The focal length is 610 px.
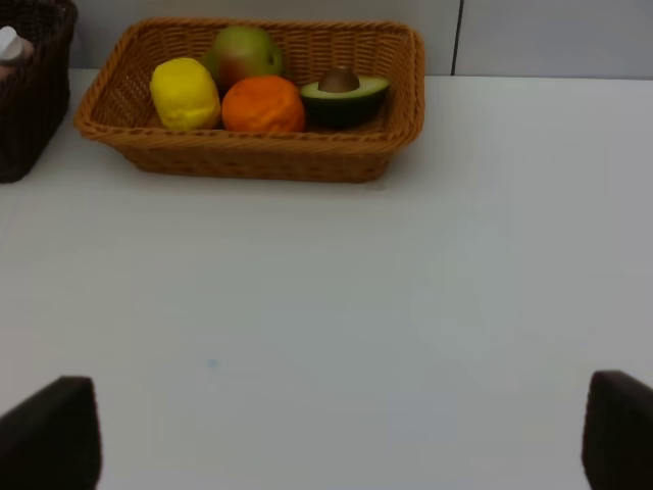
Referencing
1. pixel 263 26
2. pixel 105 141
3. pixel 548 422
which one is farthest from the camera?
pixel 263 26

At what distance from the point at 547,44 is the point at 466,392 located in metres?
0.400

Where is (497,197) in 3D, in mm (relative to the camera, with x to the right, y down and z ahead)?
(151, -46, 544)

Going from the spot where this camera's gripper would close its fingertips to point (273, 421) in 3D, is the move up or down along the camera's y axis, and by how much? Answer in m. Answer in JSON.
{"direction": "down", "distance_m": 0.082}

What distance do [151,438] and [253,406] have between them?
0.068 m

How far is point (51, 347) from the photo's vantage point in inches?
17.86

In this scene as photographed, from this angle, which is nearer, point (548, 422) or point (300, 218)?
point (548, 422)

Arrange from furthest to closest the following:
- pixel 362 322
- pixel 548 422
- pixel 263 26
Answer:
pixel 263 26 → pixel 362 322 → pixel 548 422

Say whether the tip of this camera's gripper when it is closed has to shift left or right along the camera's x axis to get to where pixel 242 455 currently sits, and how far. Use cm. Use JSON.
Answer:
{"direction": "left", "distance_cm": 5.8}

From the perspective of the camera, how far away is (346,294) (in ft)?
1.563

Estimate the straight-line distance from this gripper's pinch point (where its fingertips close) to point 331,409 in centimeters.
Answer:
30.1

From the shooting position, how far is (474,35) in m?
0.635

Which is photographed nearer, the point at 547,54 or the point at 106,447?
the point at 106,447

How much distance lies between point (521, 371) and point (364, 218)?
0.183 m

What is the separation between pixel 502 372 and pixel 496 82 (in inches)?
14.19

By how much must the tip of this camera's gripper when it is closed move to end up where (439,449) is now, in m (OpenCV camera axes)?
(0.067, 0.095, 0.270)

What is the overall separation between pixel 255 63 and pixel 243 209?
13.8 cm

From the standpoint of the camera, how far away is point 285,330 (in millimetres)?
456

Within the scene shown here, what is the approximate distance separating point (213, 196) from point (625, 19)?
0.439 metres

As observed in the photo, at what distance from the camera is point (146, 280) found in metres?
0.494

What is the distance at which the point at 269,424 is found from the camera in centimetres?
40.6

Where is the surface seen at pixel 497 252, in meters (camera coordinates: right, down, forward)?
(0.139, 0.002, 0.499)

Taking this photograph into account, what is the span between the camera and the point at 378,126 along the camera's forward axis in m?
0.600

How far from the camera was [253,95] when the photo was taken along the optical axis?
1.770 feet

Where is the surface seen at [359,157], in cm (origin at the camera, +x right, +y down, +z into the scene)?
(2.9, -7.8, 51.8)

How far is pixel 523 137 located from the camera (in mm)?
599

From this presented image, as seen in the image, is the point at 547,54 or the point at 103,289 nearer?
the point at 103,289
